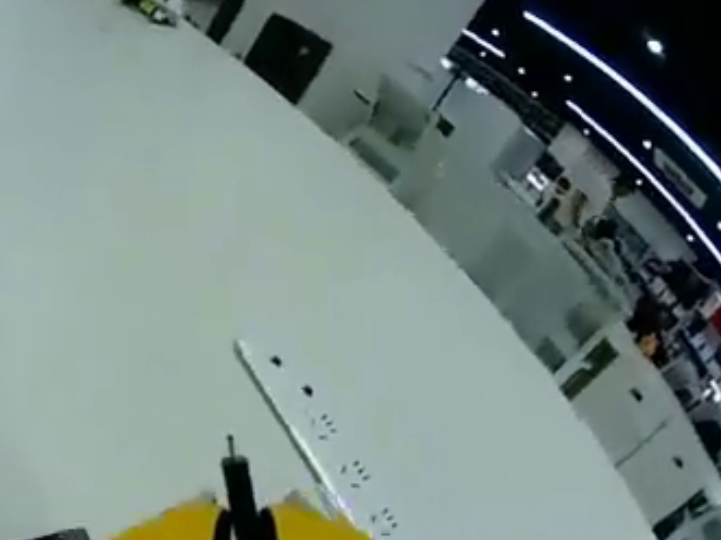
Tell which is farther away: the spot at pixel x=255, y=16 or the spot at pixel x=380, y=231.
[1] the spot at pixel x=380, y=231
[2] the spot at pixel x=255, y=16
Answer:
[2] the spot at pixel x=255, y=16
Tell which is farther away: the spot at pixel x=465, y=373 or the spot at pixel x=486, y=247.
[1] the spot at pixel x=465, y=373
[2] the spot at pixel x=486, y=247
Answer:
[2] the spot at pixel x=486, y=247
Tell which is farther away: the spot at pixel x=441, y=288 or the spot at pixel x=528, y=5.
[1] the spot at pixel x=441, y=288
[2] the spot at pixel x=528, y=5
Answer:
[2] the spot at pixel x=528, y=5
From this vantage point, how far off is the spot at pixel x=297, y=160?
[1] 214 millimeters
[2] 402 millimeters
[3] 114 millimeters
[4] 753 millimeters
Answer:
[4] 753 millimeters
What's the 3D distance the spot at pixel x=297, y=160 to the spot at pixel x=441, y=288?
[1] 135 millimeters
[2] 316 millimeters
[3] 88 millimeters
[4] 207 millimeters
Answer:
[2] 316 millimeters
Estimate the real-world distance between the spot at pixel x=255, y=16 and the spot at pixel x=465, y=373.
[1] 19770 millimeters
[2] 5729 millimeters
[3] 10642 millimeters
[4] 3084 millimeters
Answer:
[4] 3084 millimeters
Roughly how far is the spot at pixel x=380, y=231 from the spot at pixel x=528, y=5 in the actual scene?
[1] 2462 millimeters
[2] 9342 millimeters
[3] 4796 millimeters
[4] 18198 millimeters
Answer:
[3] 4796 millimeters
